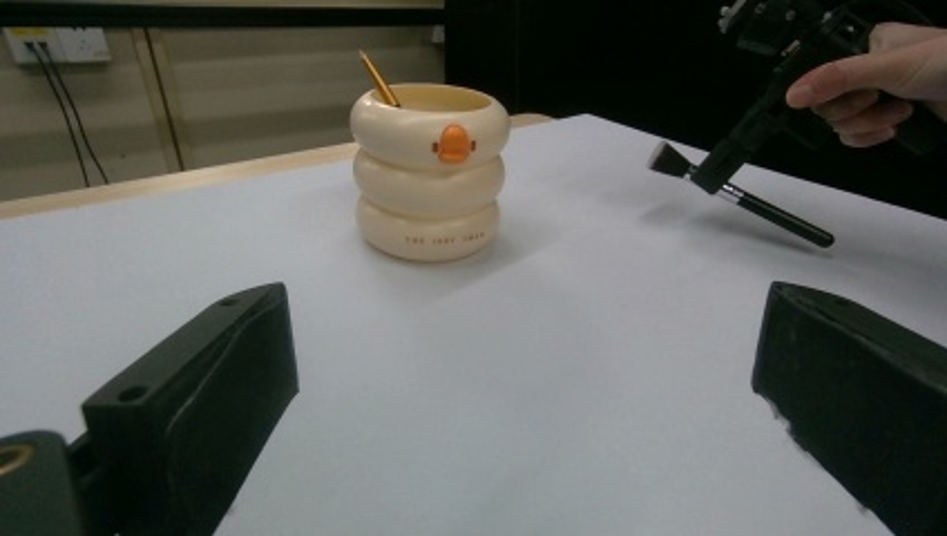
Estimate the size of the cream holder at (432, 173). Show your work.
Physical span: about 9.6 cm
Edges: (354, 173), (503, 173)
Span in pixels = 503 - 354 = 149 px
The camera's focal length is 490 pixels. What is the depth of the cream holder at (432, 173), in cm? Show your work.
Depth = focal length * physical span / span in pixels = 490 * 9.6 / 149 = 31.6 cm
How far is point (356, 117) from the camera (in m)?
0.29
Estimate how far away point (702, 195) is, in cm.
46.3
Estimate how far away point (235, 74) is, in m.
1.39
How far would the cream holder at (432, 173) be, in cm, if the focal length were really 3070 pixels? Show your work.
Depth = focal length * physical span / span in pixels = 3070 * 9.6 / 149 = 197.8 cm
